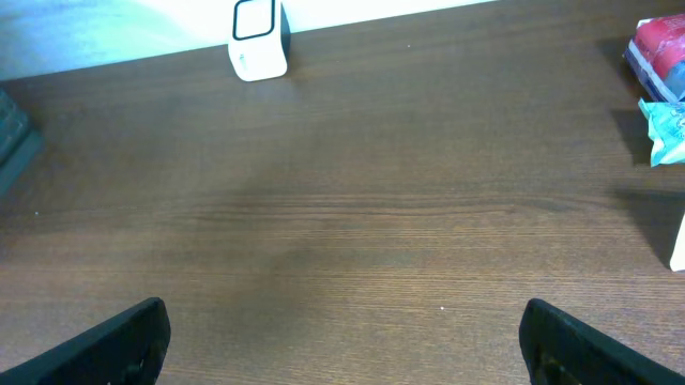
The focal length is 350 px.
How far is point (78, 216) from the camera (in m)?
0.49
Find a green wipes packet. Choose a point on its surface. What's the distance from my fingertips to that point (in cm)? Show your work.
Where the fingertips would meet: at (338, 318), depth ≈ 9.5 cm
Green wipes packet: at (665, 113), depth ≈ 33.9 cm
Forward = object depth - fingertip depth = 33.9 - 9.5 = 24.4 cm
Right of the fingertips ≈ 32.1 cm
Down from the fingertips ≈ -11.1 cm
Straight-line distance = √(forward² + right² + down²) = √(24.4² + 32.1² + (-11.1)²) = 41.8 cm
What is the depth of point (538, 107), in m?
0.43
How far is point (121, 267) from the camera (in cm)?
42.3
